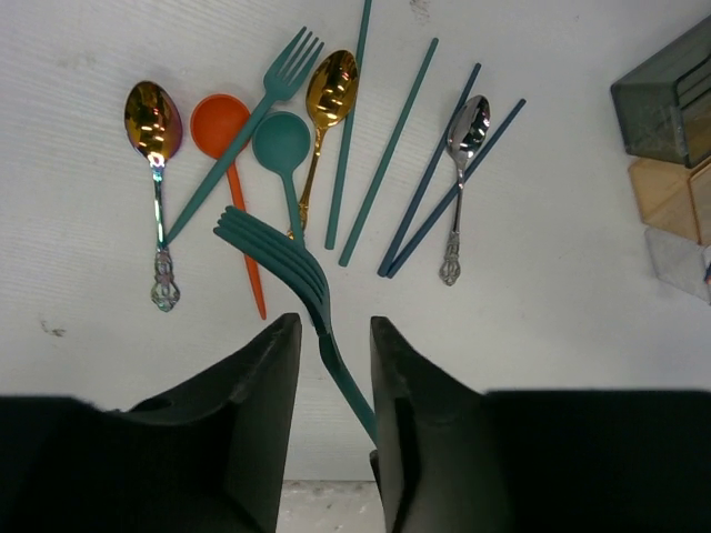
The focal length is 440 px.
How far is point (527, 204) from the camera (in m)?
0.398
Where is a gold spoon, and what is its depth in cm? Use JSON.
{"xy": [151, 119], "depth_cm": 26.6}
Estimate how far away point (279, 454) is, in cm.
10.8
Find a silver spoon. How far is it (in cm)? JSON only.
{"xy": [470, 127], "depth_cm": 33.2}
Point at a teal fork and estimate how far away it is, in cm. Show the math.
Pixel: (290, 69)
Edges: (168, 231), (314, 37)
Size in pixels = √((314 - 168)² + (231 - 37)²) = 243 px
True size ≈ 17.0 cm
Depth = focal length × true size / size in pixels = 440 × 17.0 / 243 = 30.8 cm
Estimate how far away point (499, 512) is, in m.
0.034
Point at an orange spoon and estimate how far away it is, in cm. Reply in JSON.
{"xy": [220, 116], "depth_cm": 28.1}
